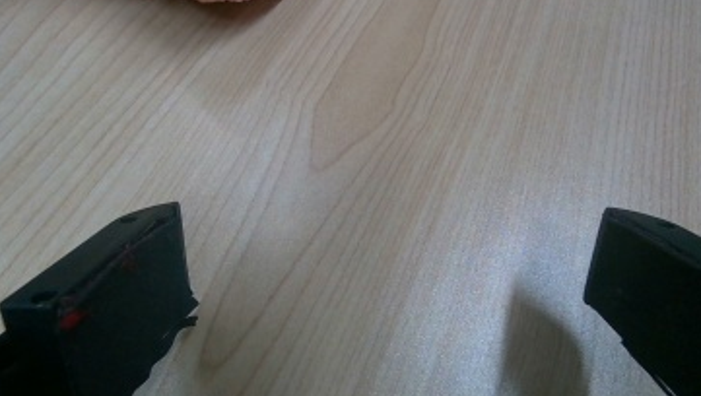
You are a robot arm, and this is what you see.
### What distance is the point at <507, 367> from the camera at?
9.6 centimeters.

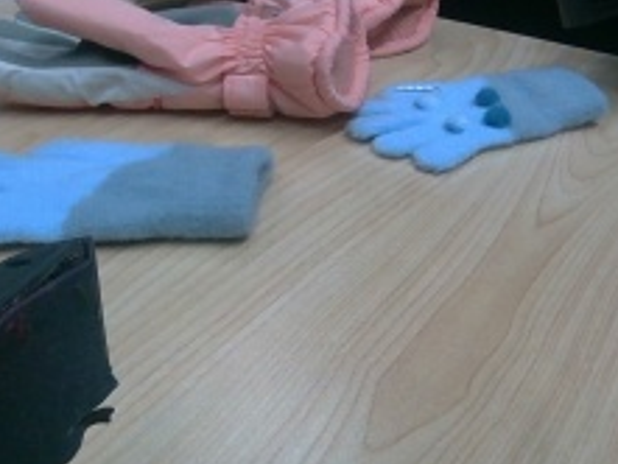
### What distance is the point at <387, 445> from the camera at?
15.2 centimeters.

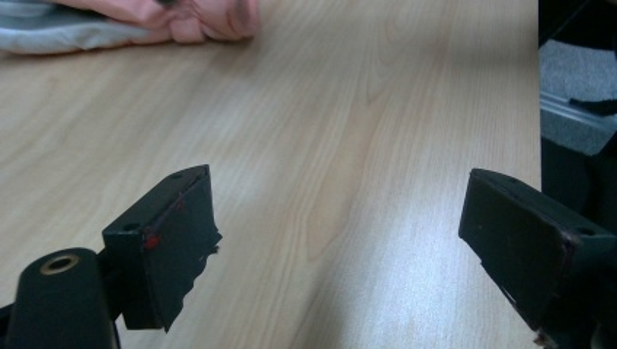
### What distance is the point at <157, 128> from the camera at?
21.5 centimeters.

